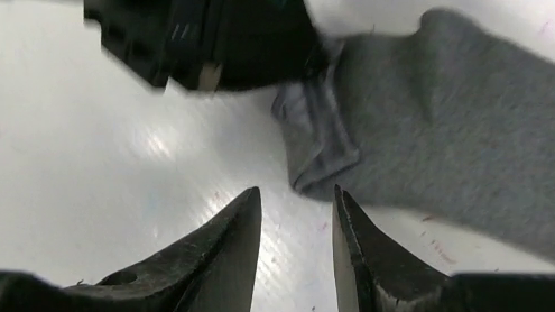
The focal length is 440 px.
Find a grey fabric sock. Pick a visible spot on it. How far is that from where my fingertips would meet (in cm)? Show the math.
Where the fingertips would meet: at (294, 200), depth ≈ 14.9 cm
Grey fabric sock: at (534, 153), depth ≈ 19.5 cm
Forward = object depth - fingertip depth = 19.5 - 14.9 = 4.6 cm
Right of the fingertips ≈ 10.5 cm
Down from the fingertips ≈ -1.5 cm
Total distance = √(forward² + right² + down²) = √(4.6² + 10.5² + (-1.5)²) = 11.6 cm
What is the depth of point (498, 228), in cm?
19.4
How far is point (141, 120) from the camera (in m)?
0.243
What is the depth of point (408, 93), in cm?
20.9
